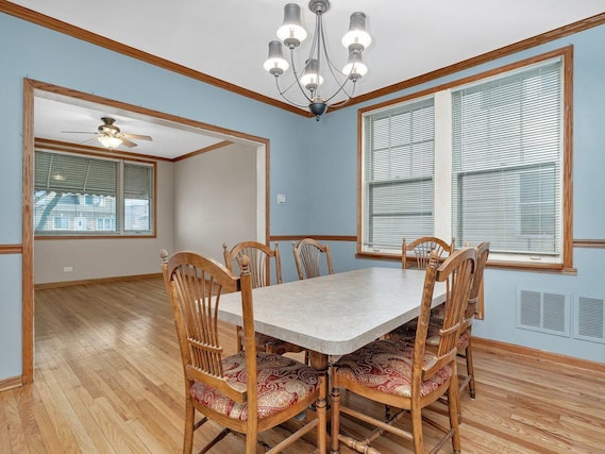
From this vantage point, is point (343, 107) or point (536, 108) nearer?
point (536, 108)

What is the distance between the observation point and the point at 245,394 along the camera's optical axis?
1.12 m

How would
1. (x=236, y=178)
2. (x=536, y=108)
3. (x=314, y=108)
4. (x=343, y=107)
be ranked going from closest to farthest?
(x=314, y=108)
(x=536, y=108)
(x=343, y=107)
(x=236, y=178)

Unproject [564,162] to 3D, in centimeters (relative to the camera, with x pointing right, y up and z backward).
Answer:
(206, 51, -253)

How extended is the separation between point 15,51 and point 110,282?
4.94 metres

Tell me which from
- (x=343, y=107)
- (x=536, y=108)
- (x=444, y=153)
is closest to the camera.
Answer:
(x=536, y=108)

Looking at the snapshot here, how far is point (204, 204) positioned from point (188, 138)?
52.7 inches

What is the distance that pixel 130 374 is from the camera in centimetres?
245

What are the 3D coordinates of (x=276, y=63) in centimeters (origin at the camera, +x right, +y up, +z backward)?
(-16, 105, -209)

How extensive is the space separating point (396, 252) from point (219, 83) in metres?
2.63

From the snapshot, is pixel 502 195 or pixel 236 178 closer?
pixel 502 195

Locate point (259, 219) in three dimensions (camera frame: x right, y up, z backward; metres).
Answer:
(-0.53, 0.09, -4.05)

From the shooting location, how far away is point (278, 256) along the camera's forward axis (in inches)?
94.4

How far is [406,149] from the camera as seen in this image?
138 inches

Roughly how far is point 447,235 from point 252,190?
3.18 meters

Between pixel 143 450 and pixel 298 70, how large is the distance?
3.15 metres

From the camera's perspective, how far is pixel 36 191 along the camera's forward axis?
5.68 meters

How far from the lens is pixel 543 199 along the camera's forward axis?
267cm

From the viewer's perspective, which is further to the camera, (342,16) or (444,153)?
(444,153)

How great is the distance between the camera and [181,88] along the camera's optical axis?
317 cm

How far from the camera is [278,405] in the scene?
1.20 m

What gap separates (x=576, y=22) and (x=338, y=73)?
6.26 ft

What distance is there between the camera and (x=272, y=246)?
161 inches
